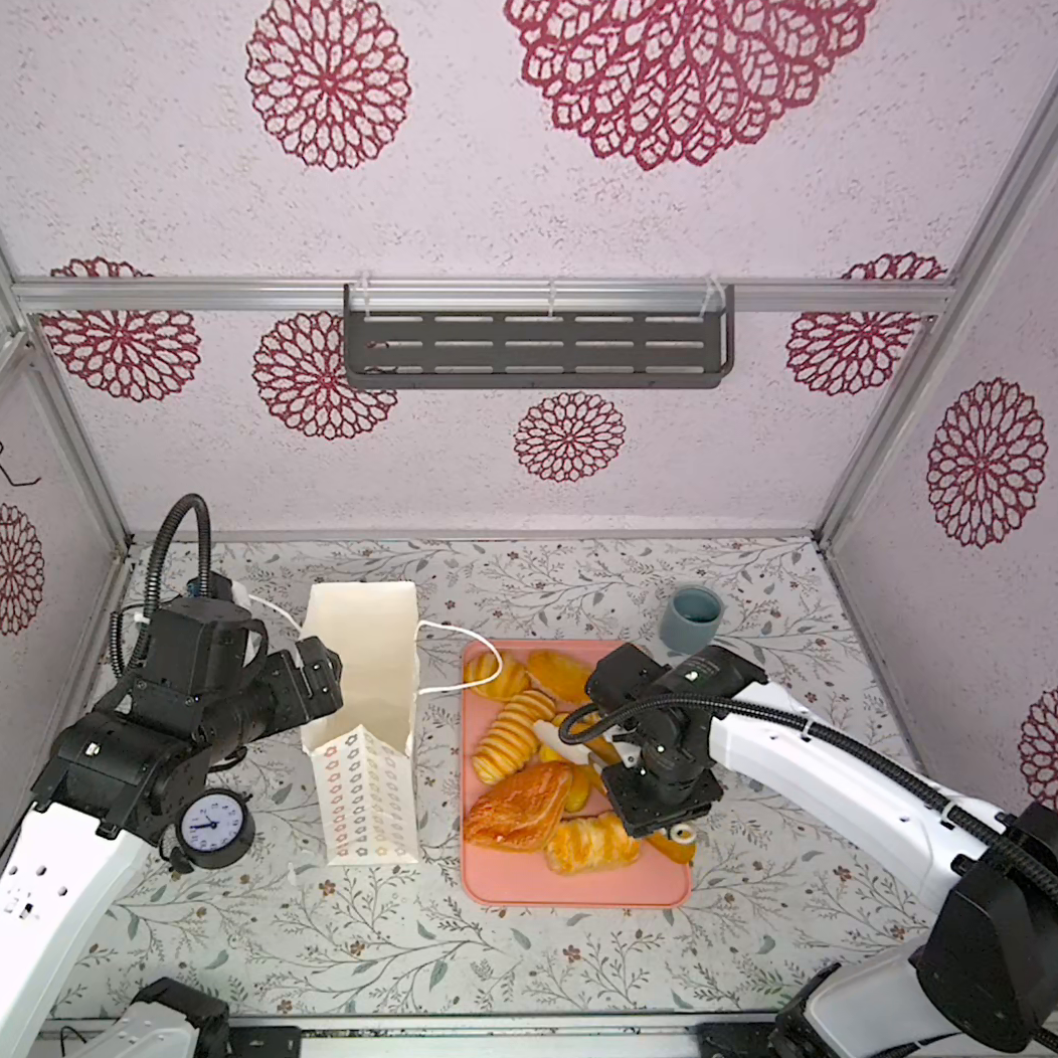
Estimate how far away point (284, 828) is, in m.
0.924
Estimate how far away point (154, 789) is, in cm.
46.4
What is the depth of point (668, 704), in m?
0.581
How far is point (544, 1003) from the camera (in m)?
0.796
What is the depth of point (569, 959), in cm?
82.5
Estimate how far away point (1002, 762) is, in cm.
91.1
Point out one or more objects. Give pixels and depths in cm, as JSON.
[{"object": "glazed brown fake pastry", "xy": [521, 811], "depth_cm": 85.6}, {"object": "white paper gift bag", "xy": [362, 745], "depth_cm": 72.4}, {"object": "small black alarm clock", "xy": [214, 828], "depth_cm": 89.3}, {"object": "round scored fake bun", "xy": [506, 676], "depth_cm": 101.4}, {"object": "oval golden fake bread", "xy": [546, 666], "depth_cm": 102.1}, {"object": "grey-blue cup", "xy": [689, 625], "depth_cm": 104.8}]
